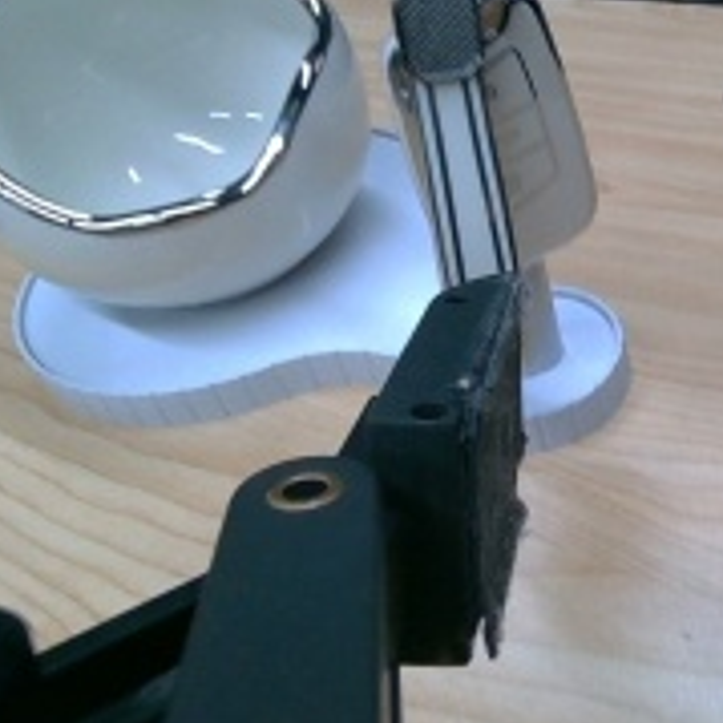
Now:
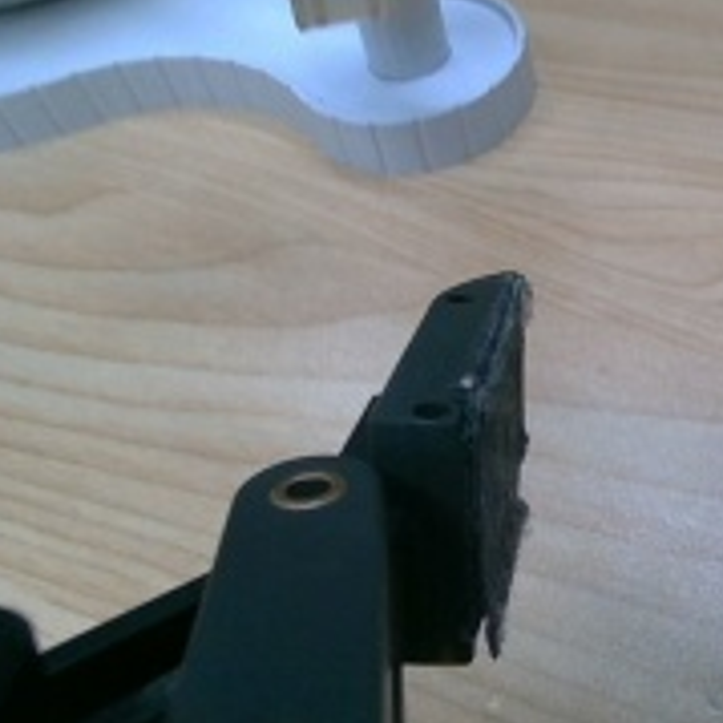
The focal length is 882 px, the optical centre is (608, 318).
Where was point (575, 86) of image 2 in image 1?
[662, 373]
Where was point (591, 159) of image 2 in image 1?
[675, 441]
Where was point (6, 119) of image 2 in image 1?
[220, 397]
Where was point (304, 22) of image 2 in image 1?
hidden
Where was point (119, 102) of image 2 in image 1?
[304, 382]
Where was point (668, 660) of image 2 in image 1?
out of view
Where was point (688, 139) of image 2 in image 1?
out of view
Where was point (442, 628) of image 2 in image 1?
on the gripper
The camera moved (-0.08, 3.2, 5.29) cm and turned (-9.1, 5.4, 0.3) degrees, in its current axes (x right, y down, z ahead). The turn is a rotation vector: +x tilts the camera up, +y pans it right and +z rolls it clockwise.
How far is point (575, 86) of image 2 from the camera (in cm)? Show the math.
Same point in image 1: (662, 373)
Lens distortion: small
With the camera's turn undone = (662, 373) rotated by (9.1, -5.4, -0.3) degrees = (579, 232)
Disparity in y = 232 - 86 = 146 px
Pixels from centre = 232 - 318 = -86 px
Depth = (focal length × move down - pixels from centre × move ahead) / disparity = (882 × 3.2 - (-86) × 5.29) / 146 = (2822.4 - (-454.94)) / 146 = 3277.34 / 146 = 22.4 cm
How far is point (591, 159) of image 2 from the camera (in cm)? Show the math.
Same point in image 1: (675, 441)
Lens distortion: small
With the camera's turn undone = (675, 441) rotated by (9.1, -5.4, -0.3) degrees = (592, 300)
Disparity in y = 300 - 159 = 141 px
Pixels from centre = 300 - 318 = -18 px
Depth = (focal length × move down - pixels from centre × move ahead) / disparity = (882 × 3.2 - (-18) × 5.29) / 141 = (2822.4 - (-95.22)) / 141 = 2917.62 / 141 = 20.7 cm
